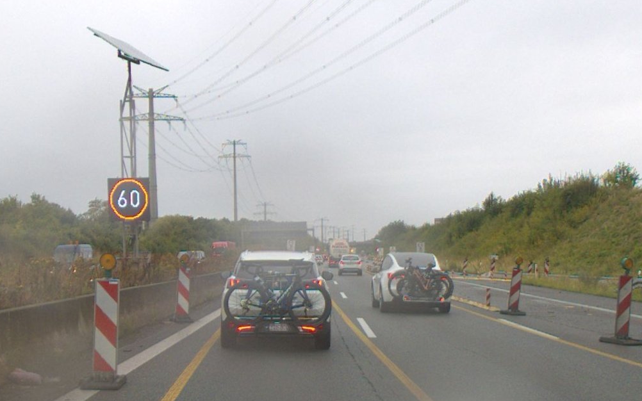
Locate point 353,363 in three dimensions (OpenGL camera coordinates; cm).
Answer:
(46, -222, -1470)

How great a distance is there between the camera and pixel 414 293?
87.9 ft

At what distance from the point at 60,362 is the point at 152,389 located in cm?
223

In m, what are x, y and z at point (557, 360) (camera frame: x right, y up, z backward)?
(3.50, -2.26, -15.32)

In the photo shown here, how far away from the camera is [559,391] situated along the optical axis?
11831 millimetres

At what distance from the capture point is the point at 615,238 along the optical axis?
250ft

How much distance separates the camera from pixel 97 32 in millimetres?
27129

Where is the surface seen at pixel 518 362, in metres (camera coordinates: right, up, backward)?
(2.88, -2.25, -15.06)

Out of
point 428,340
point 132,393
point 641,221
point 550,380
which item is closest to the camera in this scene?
point 132,393

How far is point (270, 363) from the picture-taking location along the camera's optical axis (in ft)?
48.3

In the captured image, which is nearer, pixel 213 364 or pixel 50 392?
pixel 50 392

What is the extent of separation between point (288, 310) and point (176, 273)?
12.7 m

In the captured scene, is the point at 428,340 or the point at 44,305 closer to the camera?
the point at 44,305

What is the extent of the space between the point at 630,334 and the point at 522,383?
8898 mm

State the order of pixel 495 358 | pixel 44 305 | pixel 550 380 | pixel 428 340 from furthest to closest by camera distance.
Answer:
pixel 428 340, pixel 495 358, pixel 44 305, pixel 550 380

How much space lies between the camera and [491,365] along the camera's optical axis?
1464 centimetres

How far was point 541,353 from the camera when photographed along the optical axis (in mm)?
16596

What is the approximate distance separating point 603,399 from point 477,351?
5.62 meters

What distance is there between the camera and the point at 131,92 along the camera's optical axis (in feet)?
92.6

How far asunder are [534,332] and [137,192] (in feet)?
38.4

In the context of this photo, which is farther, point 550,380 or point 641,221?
point 641,221

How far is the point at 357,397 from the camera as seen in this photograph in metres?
11.3

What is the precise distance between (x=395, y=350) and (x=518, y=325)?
6767 mm
